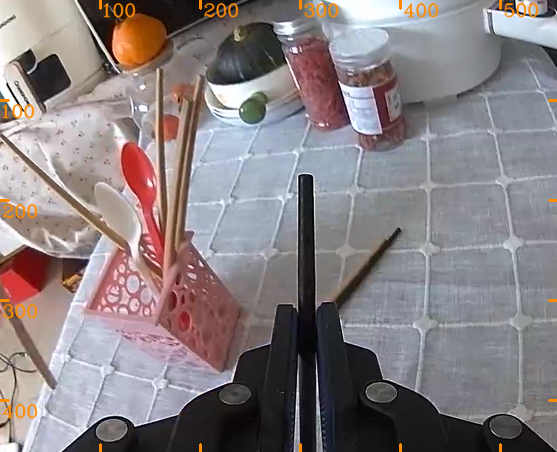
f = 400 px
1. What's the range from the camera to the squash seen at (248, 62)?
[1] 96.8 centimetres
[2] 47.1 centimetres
2
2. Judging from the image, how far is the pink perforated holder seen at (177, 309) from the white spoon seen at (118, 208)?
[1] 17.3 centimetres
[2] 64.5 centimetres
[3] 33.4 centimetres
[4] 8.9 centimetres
4
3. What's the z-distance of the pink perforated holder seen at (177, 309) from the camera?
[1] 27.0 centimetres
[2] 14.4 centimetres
1
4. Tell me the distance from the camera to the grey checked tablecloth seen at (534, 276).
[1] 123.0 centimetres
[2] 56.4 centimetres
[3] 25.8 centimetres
3
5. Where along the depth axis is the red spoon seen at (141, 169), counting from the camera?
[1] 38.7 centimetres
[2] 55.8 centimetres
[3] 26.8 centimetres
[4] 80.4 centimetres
3
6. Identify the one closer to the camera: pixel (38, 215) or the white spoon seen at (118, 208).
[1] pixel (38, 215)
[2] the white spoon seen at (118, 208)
2
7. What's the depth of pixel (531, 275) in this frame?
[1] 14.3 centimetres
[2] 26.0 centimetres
2
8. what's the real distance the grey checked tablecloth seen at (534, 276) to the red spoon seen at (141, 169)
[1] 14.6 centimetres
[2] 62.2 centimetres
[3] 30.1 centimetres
3
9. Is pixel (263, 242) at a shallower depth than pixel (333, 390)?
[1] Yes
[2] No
2
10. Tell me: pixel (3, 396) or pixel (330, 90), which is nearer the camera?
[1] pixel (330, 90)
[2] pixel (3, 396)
1
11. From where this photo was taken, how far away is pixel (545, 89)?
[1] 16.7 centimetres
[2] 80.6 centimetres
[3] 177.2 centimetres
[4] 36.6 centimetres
4
